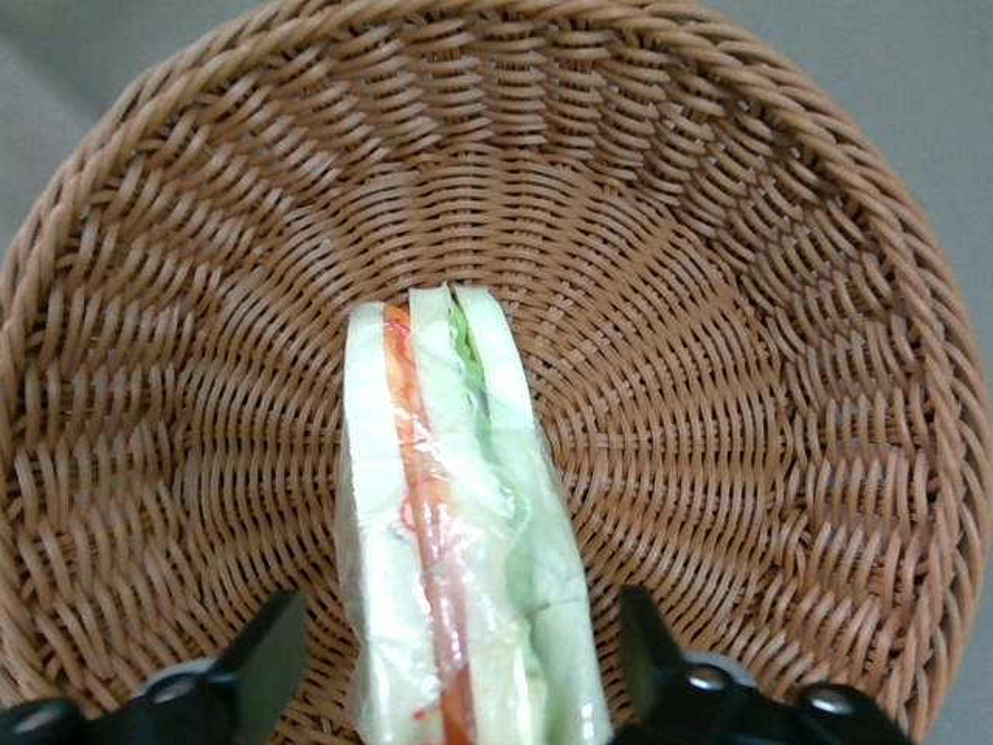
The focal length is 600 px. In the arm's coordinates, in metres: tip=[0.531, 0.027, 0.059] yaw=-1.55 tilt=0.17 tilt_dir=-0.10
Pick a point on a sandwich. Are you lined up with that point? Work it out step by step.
Sandwich: pixel (458, 544)
Where the gripper would land: (456, 574)
Gap right in the picture ~ 0.002 m
Gap up in the picture ~ 0.016 m
Picture right, in the arm's axes = (cos(yaw), sin(yaw)) = (cos(-1.55), sin(-1.55)) = (0.021, -1.000)
Picture up, in the arm's axes = (-sin(yaw), cos(yaw)) = (1.000, 0.021)
Move = gap right * picture right + gap up * picture up = 0.002 * (0.021, -1.000) + 0.016 * (1.000, 0.021) = (0.016, -0.002) m
Target = tip + move = (0.531, 0.027) + (0.016, -0.002) = (0.547, 0.025) m
Distance to move = sqrt(0.016**2 + (-0.002)**2) = 0.016 m
Lined up (within 0.02 m)? 0.016 < 0.02, so yes
